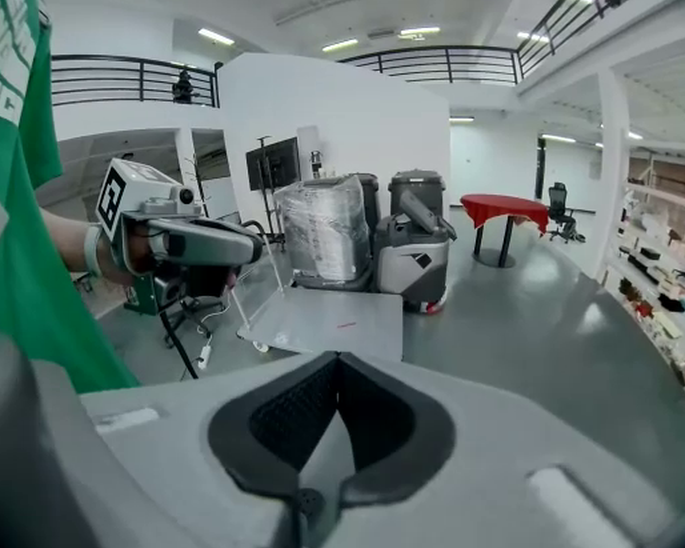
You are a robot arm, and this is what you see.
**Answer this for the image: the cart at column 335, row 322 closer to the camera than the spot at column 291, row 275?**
yes

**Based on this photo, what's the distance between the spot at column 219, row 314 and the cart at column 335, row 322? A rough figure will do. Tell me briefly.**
About 1.2 m apart.

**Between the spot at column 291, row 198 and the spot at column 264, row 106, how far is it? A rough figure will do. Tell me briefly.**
Roughly 2.6 m in a straight line.

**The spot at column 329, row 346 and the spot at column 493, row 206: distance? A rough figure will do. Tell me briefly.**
roughly 2.0 m

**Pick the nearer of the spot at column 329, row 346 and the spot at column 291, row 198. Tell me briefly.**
The spot at column 329, row 346 is nearer the lens.

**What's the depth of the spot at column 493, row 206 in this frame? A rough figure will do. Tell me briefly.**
1.7 m or so.

